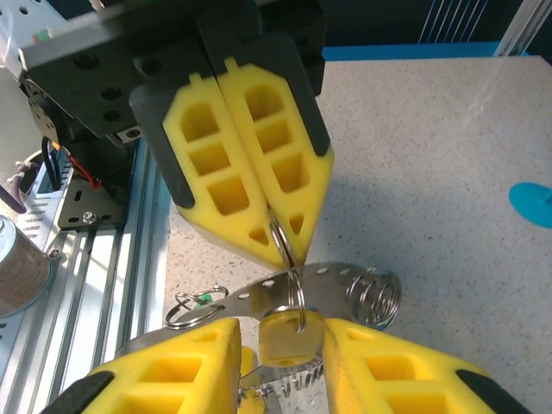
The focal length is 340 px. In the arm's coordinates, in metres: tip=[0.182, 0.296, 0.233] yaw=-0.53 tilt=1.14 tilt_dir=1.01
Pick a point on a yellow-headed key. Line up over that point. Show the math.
Yellow-headed key: at (285, 335)
Where the gripper would land: (278, 354)
Offset right in the image: about 0.003 m
Offset up in the image: about 0.005 m
Image right, in the arm's axes = (cos(yaw), sin(yaw)) = (cos(-0.53), sin(-0.53)) = (0.863, -0.506)
Image up, in the arm's axes = (-sin(yaw), cos(yaw)) = (0.506, 0.863)
Move = offset right * image right + offset up * image up = 0.003 * (0.863, -0.506) + 0.005 * (0.506, 0.863) = (0.005, 0.003) m
Target = tip + move = (0.182, 0.296) + (0.005, 0.003) = (0.187, 0.299) m
Distance to move = sqrt(0.005^2 + 0.003^2) = 0.006 m
Lined up before moving (within 0.02 m)? 0.006 < 0.02, so yes
